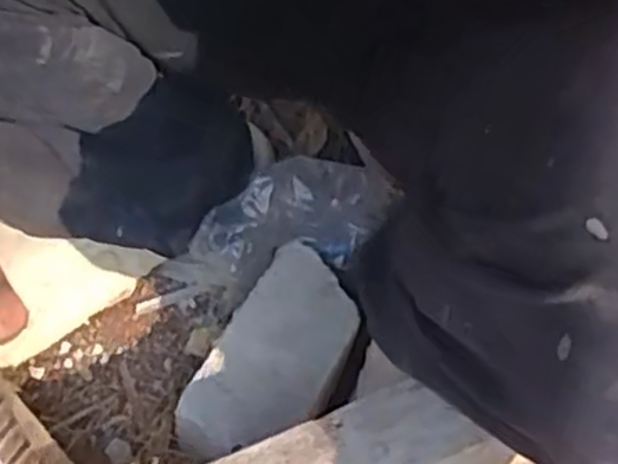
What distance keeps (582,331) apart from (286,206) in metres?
0.401

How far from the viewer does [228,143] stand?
64.1cm

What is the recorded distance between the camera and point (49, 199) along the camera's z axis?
1.751 ft

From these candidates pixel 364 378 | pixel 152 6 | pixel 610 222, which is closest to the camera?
pixel 610 222

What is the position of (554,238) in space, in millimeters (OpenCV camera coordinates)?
(58, 1, 209)

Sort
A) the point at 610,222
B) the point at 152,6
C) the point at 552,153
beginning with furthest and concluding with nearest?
the point at 152,6
the point at 552,153
the point at 610,222

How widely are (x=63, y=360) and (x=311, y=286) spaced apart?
0.621ft

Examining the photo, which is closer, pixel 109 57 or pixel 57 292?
pixel 109 57

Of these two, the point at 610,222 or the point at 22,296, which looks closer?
the point at 610,222

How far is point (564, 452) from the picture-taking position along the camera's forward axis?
245 mm

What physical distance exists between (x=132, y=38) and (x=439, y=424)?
254 millimetres

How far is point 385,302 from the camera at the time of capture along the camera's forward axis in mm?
525

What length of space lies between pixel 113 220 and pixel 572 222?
422mm

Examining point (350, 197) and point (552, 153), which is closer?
point (552, 153)

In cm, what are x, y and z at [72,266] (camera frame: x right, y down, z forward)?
(-16.8, 2.4, 61.1)

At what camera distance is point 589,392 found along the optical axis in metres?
0.220

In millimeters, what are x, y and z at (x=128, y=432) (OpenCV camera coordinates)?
(-123, 137, 593)

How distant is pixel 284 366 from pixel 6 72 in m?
0.276

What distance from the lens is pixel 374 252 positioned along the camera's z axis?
23.19 inches

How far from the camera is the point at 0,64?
367mm

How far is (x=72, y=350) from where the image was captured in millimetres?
630

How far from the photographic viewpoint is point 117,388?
0.615 metres
